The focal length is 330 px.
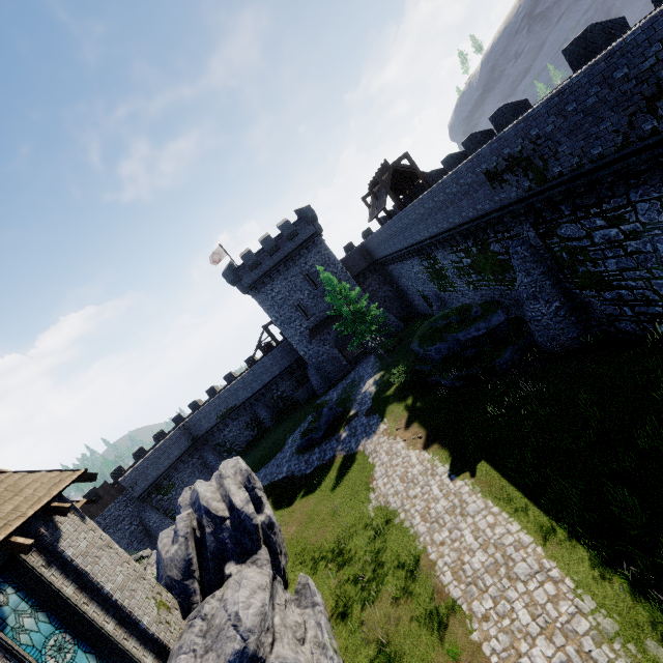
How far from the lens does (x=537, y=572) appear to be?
366 inches

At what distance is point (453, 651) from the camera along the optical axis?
874 centimetres

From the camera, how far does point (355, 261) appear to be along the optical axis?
128 ft

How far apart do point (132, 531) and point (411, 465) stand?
32.8 meters

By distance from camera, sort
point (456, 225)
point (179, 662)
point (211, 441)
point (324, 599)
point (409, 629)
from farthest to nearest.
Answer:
point (211, 441) → point (456, 225) → point (324, 599) → point (409, 629) → point (179, 662)

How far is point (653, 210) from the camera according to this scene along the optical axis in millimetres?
10164

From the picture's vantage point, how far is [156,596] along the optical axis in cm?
1045

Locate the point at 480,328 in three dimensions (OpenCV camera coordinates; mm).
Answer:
(8520, -148, 19000)

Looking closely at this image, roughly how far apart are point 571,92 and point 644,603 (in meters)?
13.0

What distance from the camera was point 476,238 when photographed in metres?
19.2

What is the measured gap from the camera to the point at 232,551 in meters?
12.6

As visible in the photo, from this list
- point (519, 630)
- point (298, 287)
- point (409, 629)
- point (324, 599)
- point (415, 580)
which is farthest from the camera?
point (298, 287)

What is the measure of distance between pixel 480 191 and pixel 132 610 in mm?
20141

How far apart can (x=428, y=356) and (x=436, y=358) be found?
1.02m

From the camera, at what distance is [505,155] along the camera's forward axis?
504 inches

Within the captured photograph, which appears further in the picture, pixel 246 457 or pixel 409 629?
pixel 246 457

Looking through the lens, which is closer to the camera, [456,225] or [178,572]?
[178,572]

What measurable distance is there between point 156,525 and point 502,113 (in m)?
44.7

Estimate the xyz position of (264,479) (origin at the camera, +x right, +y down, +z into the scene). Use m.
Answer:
(-5.28, 11.68, 26.22)

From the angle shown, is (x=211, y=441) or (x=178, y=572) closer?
(x=178, y=572)

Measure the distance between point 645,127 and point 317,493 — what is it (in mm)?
20885

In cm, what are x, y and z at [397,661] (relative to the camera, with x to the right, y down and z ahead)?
(188, 941, 945)

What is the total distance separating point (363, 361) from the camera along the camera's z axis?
3722cm
